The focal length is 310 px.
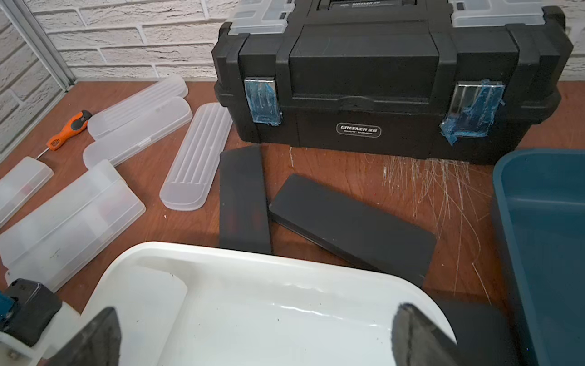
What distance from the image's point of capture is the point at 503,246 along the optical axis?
334 mm

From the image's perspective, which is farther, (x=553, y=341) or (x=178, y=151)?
(x=178, y=151)

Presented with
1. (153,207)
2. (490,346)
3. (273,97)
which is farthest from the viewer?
(153,207)

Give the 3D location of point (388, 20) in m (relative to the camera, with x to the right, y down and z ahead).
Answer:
(0.115, -0.185, 0.368)

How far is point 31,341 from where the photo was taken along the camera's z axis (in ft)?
0.655

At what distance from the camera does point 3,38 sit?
0.629m

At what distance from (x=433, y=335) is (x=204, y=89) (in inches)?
25.35

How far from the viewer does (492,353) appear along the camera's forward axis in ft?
1.030

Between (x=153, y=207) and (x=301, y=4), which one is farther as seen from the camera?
(x=153, y=207)

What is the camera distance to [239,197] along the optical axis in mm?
441

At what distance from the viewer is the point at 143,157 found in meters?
0.540

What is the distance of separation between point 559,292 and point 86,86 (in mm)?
953

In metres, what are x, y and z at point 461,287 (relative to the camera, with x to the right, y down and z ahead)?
(0.181, 0.103, 0.368)

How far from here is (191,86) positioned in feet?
2.148

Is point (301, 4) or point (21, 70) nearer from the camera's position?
point (301, 4)

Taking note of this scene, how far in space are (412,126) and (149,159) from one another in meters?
0.438

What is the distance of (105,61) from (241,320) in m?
0.710

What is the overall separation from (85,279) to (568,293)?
57.0 centimetres

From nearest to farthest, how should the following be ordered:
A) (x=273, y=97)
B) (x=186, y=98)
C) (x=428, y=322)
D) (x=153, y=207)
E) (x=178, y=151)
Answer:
(x=428, y=322) → (x=273, y=97) → (x=153, y=207) → (x=178, y=151) → (x=186, y=98)

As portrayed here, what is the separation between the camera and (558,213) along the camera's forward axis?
400 millimetres

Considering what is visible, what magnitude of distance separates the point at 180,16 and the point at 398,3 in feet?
1.441

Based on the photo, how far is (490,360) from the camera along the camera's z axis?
0.311 metres

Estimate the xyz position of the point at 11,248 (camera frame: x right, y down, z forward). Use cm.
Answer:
(-42.8, 9.3, 43.1)
